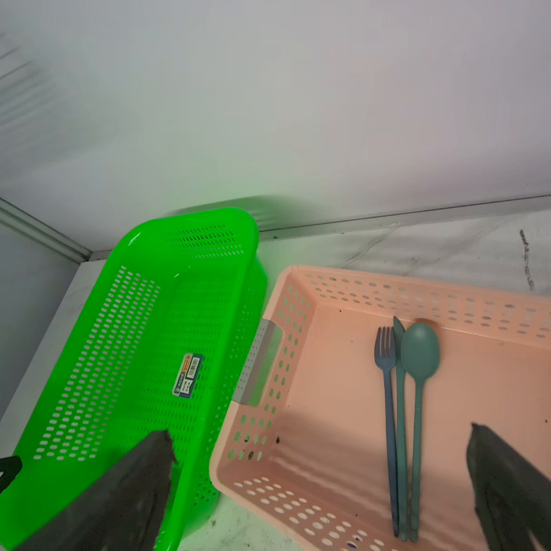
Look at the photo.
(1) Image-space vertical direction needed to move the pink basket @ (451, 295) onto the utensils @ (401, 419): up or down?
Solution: Down
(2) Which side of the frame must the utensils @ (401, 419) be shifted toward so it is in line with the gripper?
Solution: Left
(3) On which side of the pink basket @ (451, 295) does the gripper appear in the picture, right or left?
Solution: Left
